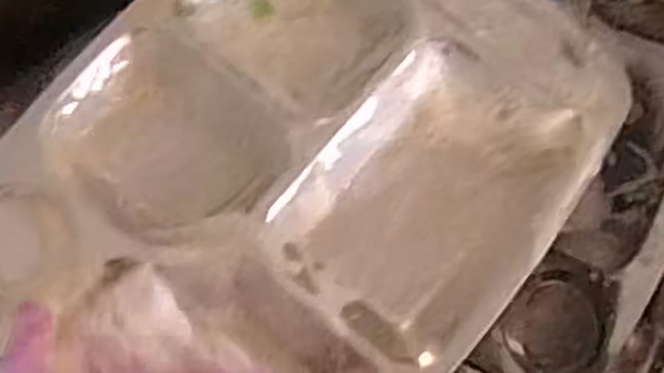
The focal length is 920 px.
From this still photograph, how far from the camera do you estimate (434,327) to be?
48.1 centimetres

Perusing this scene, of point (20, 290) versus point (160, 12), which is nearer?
point (20, 290)

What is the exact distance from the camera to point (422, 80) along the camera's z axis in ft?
1.677

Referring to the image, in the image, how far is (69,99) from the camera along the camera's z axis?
1.571 ft

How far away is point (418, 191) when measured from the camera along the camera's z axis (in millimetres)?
506

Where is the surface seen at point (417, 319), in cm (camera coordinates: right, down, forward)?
(4.4, 6.9, 48.3)

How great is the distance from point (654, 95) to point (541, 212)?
0.329 ft

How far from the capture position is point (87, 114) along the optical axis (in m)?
0.484

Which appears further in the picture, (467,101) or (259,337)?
(467,101)

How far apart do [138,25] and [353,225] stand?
0.526 feet

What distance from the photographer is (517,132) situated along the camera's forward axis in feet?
1.669

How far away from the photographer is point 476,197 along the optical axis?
0.505m

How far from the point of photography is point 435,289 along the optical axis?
49.0 cm

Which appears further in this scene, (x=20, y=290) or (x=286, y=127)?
(x=286, y=127)

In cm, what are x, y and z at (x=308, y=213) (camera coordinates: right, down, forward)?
(-1.3, 1.4, 48.8)

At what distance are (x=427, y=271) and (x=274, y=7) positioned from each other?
0.175m

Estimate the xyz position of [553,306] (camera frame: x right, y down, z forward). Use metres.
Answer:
(0.126, 0.068, 0.534)

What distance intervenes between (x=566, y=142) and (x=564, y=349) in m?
0.120

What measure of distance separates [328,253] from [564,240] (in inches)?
5.82

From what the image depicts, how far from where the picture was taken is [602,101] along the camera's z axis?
0.510 m

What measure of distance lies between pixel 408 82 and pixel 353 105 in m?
0.035
